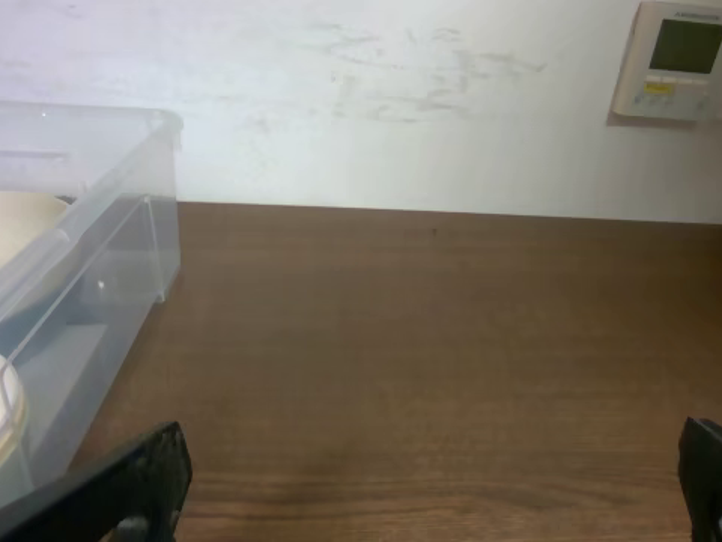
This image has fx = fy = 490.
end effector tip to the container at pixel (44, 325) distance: 0.221 m
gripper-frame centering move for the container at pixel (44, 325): 0.178 m left, 0.047 m down
